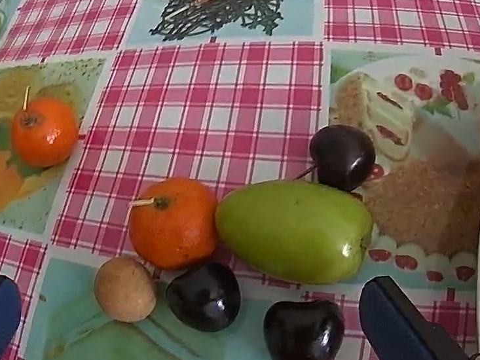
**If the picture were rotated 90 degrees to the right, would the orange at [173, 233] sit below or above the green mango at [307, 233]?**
above

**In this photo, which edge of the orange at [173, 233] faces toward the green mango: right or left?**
right

